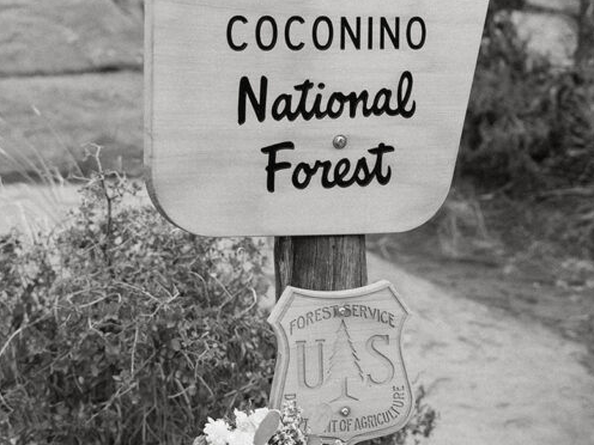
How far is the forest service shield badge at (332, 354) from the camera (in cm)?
227.0
